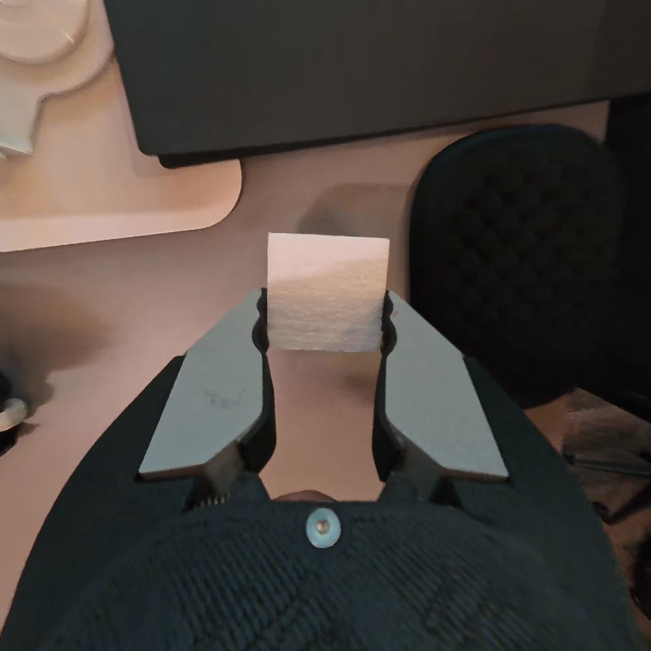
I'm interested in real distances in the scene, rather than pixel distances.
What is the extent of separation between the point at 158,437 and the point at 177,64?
174 mm

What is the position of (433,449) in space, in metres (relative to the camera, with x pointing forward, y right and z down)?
(0.066, 0.024, 0.027)

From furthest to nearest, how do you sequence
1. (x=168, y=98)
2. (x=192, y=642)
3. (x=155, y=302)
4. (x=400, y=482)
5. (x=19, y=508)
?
(x=19, y=508), (x=155, y=302), (x=168, y=98), (x=400, y=482), (x=192, y=642)

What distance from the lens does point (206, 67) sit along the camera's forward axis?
145mm

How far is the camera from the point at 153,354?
196mm

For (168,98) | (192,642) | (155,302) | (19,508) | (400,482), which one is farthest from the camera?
(19,508)

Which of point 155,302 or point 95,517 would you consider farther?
point 155,302

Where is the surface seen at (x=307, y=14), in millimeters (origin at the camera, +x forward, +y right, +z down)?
(145, -9, -155)

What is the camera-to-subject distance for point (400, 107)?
16.0cm

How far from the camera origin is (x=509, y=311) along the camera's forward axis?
0.631ft

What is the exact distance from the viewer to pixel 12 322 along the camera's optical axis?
182mm

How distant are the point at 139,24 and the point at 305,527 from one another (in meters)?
0.214

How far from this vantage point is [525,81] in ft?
0.528

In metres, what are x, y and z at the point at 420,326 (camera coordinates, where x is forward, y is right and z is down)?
(0.105, 0.034, 0.000)

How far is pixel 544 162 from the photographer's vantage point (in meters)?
0.170

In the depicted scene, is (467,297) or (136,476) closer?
(136,476)

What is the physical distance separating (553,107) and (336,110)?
12.4 cm

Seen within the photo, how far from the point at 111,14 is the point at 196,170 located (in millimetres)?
70

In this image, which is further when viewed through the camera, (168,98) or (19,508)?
(19,508)

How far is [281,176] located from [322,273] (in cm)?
8.9

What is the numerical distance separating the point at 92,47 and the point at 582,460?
1.690 meters

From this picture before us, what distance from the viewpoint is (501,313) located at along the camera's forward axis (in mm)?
192

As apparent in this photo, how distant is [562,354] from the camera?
20.4cm
